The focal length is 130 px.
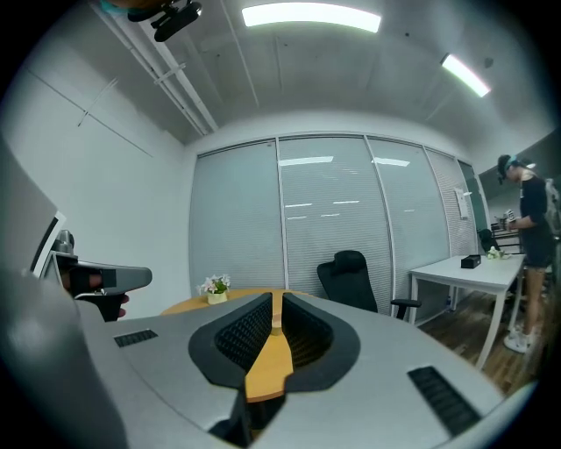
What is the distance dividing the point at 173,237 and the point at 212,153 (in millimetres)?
1076

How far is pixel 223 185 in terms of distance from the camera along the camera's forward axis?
131.9cm

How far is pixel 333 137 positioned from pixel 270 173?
86.1 centimetres

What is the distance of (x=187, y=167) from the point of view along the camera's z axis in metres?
1.37

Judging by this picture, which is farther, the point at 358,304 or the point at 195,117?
the point at 195,117

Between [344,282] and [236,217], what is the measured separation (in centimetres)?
111.4

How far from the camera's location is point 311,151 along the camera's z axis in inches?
50.55

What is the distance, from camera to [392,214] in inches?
44.09

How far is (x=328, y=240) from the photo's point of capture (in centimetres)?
115.7

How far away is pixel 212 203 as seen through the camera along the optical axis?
130.2 cm

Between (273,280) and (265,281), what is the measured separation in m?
0.07

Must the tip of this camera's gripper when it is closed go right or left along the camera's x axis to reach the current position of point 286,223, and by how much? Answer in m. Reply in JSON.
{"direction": "right", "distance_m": 0.067}

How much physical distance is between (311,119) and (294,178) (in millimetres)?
864

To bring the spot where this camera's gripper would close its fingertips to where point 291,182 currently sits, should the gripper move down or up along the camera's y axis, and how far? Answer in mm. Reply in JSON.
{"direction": "up", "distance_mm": 494}

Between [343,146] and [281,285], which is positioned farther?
[343,146]

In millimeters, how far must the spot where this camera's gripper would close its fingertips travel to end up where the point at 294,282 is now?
1127

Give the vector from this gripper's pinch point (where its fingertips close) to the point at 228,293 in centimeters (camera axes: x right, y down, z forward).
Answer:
(-40.1, 46.8, 84.9)

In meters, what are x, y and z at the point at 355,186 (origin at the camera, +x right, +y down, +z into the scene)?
(0.762, -0.418, 1.196)

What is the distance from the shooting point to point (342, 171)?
1.23 meters

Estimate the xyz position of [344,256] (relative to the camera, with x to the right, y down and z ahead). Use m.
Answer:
(0.501, 0.220, 0.946)

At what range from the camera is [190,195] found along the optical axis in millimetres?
1321

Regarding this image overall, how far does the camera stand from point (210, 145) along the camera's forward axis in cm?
139.1

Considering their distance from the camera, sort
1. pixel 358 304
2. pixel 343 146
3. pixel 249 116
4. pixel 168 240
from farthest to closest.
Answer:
pixel 249 116 > pixel 343 146 > pixel 168 240 > pixel 358 304

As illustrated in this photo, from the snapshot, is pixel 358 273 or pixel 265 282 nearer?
pixel 358 273

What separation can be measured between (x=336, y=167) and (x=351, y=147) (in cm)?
36.9

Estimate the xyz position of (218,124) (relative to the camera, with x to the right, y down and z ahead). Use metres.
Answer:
(-0.823, -1.404, 1.430)

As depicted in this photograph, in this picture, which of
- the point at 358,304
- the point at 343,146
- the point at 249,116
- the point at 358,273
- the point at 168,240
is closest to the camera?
the point at 358,304
